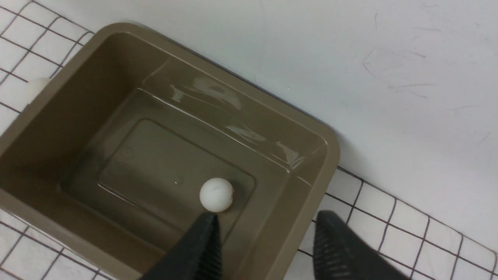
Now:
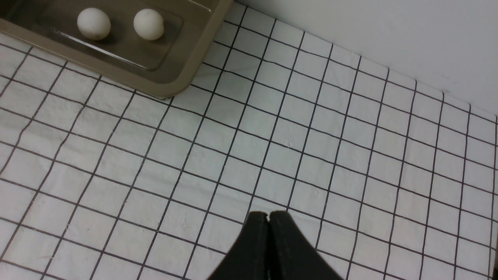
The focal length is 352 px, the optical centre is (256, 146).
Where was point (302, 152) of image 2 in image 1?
out of view
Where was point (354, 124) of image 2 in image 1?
out of view
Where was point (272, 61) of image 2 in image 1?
hidden
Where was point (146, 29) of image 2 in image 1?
[215, 204]
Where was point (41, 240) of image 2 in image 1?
out of view
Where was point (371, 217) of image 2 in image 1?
out of view
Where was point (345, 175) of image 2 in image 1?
out of view
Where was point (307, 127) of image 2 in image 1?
out of view
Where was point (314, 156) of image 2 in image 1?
out of view
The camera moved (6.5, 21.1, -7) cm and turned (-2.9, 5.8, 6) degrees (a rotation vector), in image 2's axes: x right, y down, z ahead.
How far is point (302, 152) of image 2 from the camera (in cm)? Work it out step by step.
In image 1: out of view, so can't triangulate
Depth by eye ≈ 49.1 cm
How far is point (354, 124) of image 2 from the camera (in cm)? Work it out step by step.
In image 1: out of view, so can't triangulate
Depth by eye ≈ 52.1 cm
